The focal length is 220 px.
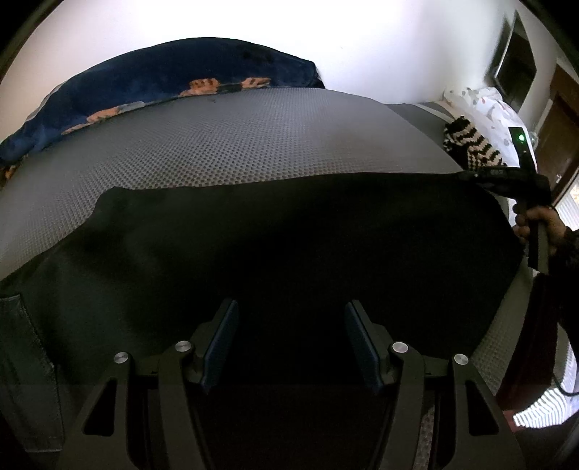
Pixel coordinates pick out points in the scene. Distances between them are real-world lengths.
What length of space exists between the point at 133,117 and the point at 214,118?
0.14 meters

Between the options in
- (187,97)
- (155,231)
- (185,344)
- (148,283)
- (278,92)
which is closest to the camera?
(185,344)

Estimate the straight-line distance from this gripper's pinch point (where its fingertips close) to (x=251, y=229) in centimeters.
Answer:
6.1

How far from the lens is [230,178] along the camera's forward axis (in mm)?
198

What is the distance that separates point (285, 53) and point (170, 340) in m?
0.50

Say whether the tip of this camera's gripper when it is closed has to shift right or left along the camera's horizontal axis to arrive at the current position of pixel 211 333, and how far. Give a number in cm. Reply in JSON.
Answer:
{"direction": "left", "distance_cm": 3.3}

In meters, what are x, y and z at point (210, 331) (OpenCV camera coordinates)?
(-0.035, 0.037, 0.086)

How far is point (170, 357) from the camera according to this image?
66 millimetres

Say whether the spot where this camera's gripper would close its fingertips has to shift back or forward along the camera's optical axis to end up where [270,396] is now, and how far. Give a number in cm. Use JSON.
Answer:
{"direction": "back", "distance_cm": 3.0}

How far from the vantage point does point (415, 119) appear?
522 millimetres

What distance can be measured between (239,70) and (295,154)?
23.1cm

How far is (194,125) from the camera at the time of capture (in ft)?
0.81

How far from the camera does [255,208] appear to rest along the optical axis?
0.560ft

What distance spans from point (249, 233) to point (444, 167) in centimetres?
37.2

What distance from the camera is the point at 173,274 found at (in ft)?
0.42

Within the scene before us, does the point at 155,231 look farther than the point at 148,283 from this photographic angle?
Yes

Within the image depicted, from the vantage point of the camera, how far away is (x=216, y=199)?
16.9cm

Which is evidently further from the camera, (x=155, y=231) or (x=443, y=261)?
(x=443, y=261)

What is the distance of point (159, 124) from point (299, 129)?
0.20 meters

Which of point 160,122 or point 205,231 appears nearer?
point 205,231

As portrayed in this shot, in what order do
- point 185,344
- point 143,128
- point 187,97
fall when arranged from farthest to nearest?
point 187,97
point 143,128
point 185,344

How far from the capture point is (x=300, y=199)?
183 millimetres

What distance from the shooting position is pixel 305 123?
292 millimetres

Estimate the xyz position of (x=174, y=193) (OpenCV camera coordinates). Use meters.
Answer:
(-0.097, -0.043, 0.163)

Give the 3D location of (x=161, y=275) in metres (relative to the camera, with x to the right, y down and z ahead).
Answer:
(-0.084, 0.020, 0.127)

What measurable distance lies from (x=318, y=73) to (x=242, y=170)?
0.44 metres

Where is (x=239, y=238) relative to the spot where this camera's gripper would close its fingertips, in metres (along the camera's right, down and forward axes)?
(-0.036, -0.039, 0.023)
